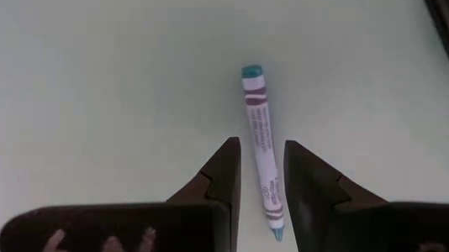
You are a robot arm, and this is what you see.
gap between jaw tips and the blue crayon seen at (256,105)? roughly 0.021 m
